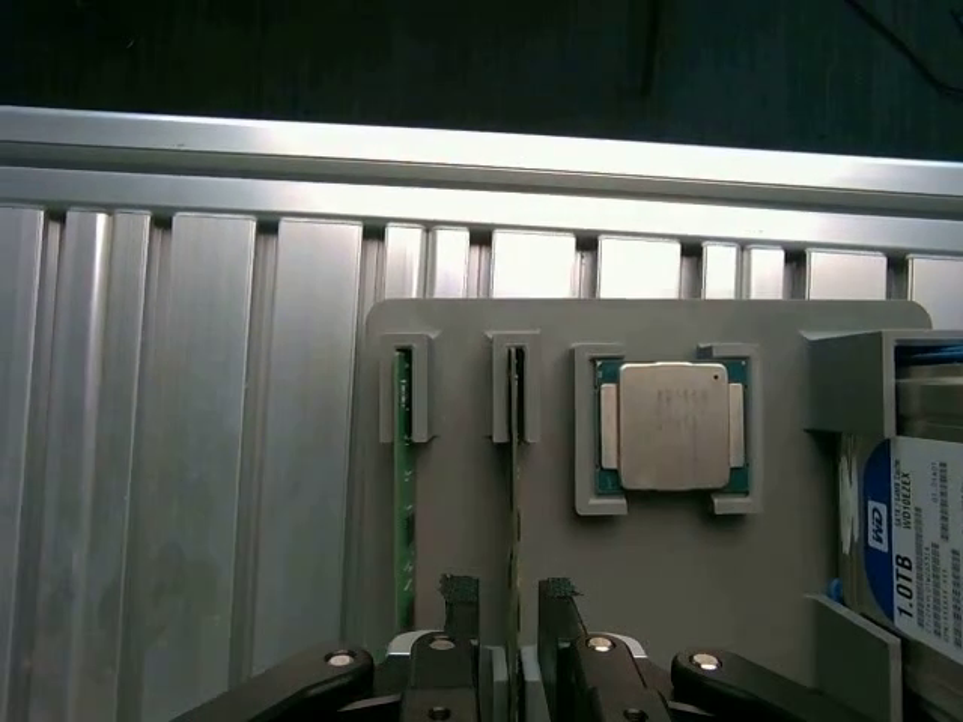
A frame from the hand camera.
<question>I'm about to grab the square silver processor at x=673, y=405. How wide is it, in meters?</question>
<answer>0.037</answer>
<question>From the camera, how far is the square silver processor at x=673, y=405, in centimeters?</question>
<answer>19.9</answer>
